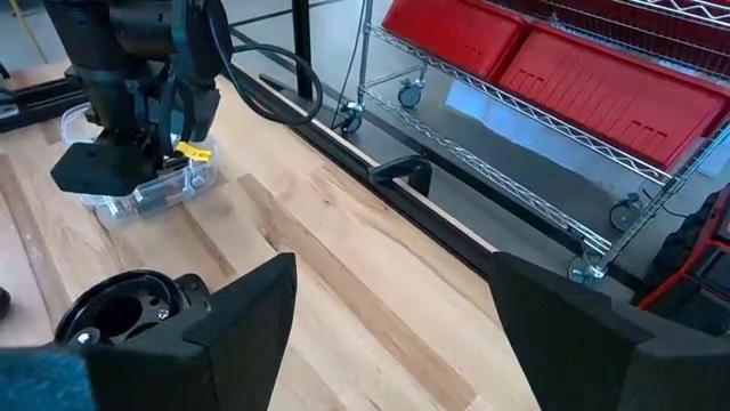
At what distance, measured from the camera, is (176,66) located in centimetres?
31.4

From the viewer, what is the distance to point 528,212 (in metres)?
1.423

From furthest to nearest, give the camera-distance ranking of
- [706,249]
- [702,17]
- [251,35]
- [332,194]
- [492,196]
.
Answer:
[251,35] > [492,196] > [706,249] > [702,17] > [332,194]

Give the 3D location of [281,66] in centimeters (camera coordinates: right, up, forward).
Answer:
(-49.1, 83.2, 221.4)

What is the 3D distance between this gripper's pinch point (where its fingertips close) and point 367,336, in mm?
240

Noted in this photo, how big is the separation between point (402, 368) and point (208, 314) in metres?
0.277

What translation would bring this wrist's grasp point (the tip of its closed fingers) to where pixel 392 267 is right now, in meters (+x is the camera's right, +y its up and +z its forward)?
(0.020, -0.046, 0.270)

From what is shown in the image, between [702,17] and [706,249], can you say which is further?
[706,249]

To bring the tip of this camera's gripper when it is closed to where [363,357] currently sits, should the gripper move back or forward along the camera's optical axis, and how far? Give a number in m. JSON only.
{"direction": "forward", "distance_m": 0.205}

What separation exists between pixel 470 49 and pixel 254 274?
131.0 centimetres

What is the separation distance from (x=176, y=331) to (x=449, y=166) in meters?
1.596

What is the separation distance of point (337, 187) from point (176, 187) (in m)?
0.183

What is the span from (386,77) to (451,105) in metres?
0.378

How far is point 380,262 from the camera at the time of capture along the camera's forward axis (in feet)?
1.256

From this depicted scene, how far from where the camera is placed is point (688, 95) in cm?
89.2

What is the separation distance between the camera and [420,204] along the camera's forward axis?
16.75 inches

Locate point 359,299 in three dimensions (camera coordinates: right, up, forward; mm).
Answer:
(-3, -90, 352)

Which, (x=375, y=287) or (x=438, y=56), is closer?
(x=375, y=287)

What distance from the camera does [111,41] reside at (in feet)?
0.980

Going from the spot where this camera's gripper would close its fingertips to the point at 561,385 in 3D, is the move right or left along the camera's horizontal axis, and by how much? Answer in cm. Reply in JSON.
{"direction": "right", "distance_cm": 3.1}

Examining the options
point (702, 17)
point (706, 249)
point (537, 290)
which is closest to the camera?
point (537, 290)

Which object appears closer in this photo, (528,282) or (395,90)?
(528,282)

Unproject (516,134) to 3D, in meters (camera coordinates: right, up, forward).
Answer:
(0.729, 0.338, 1.747)

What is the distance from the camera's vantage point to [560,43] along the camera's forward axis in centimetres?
106.1

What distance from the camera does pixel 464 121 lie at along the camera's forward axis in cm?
186.1

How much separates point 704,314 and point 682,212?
0.722 metres

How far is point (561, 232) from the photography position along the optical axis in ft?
4.469
